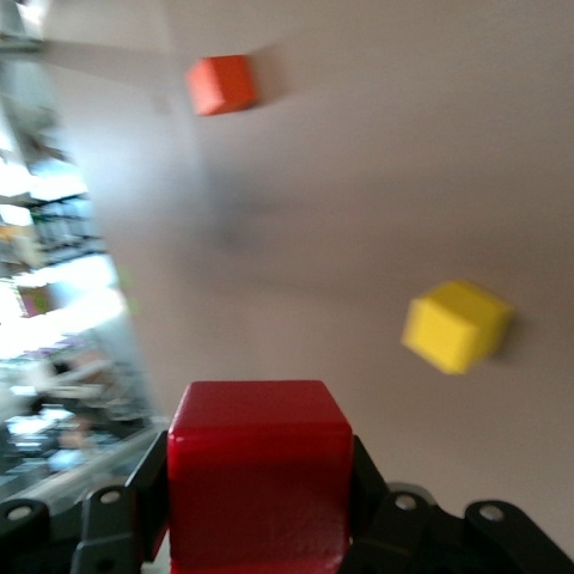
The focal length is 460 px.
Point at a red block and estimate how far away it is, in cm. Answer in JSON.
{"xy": [260, 451], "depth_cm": 12.3}
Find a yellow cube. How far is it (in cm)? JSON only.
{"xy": [456, 325], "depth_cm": 33.7}
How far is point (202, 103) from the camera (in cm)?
51.8
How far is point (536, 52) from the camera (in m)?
0.279
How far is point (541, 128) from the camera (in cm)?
29.1
